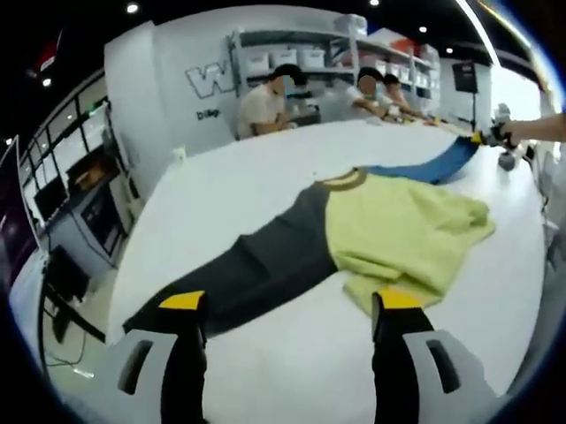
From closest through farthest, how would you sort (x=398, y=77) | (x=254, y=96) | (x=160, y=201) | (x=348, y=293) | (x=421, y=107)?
(x=348, y=293) < (x=160, y=201) < (x=254, y=96) < (x=398, y=77) < (x=421, y=107)

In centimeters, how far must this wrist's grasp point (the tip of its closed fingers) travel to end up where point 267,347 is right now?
9.6

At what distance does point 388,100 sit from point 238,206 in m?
1.816

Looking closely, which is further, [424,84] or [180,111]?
[424,84]

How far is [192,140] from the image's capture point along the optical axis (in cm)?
215.2

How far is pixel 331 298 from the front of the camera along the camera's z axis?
0.640ft

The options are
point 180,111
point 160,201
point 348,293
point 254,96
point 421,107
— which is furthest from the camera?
point 421,107

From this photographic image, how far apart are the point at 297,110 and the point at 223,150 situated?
1547 mm

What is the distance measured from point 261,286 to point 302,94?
2866mm

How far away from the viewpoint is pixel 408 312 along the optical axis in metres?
0.073

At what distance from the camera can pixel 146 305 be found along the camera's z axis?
0.194 m

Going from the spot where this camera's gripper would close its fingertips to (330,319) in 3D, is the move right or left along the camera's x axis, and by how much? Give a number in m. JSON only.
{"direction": "right", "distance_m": 0.049}

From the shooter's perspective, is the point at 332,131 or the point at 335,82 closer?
the point at 332,131

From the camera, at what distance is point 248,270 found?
23.9cm

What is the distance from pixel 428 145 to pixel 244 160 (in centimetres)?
76.0

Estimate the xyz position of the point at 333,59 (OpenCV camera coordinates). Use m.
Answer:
(0.765, -2.503, 2.262)

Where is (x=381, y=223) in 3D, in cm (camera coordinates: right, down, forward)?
(15.0, 1.7, 27.3)

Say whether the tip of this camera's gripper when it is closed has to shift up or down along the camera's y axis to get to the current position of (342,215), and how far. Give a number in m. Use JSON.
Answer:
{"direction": "up", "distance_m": 0.046}

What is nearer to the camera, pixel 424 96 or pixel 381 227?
pixel 381 227

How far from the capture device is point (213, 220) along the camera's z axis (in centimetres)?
35.1

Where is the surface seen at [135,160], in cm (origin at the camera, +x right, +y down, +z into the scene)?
(-184.4, -63.3, 167.8)

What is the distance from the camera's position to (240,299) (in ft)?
0.669

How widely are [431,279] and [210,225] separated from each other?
1.200 ft

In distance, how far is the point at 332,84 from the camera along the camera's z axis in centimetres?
244.1

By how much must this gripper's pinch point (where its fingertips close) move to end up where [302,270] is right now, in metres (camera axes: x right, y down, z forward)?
(0.022, 0.022, 0.102)

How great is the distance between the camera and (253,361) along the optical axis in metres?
0.143

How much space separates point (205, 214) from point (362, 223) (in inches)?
12.04
